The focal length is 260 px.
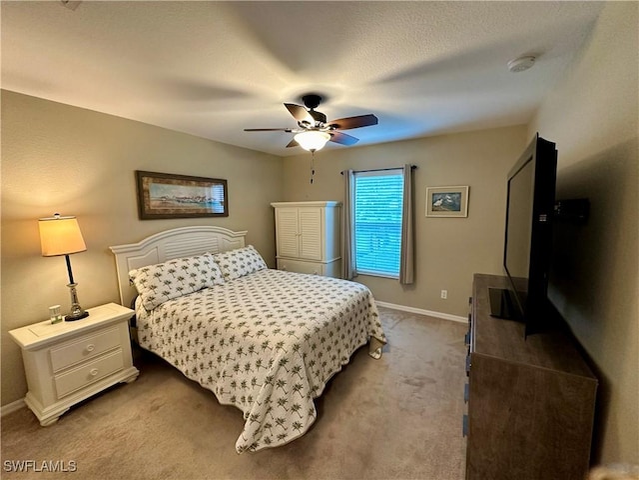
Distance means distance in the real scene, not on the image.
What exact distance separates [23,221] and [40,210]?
0.44 feet

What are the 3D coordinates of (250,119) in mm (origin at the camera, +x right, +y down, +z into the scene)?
(-706, -1224, 2656)

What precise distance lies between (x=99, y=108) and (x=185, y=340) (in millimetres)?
2206

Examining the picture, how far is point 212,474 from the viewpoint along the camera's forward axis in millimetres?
1505

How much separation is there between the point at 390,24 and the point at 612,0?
0.91 m

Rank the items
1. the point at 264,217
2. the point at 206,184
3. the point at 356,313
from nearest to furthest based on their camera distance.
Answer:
the point at 356,313, the point at 206,184, the point at 264,217

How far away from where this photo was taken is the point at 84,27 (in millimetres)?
1301

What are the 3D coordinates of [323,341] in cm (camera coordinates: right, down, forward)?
(3, 78, 200)

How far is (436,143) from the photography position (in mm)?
3363

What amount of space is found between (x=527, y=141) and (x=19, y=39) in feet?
13.6

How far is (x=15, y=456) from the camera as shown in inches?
64.6

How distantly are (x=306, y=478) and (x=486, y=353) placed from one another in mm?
1222

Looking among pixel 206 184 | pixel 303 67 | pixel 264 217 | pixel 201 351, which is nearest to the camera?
pixel 303 67

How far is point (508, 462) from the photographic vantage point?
1.09 metres

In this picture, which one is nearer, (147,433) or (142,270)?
(147,433)

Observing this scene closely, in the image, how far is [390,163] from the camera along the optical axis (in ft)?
12.1

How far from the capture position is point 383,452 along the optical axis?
1.63 m

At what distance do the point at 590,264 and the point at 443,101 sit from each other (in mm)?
1671

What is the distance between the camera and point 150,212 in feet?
9.34

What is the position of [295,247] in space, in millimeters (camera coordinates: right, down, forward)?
(-390, 119, 4164)

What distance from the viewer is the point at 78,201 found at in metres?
2.33

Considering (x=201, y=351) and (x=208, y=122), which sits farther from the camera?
(x=208, y=122)

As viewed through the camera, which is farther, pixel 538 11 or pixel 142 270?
pixel 142 270
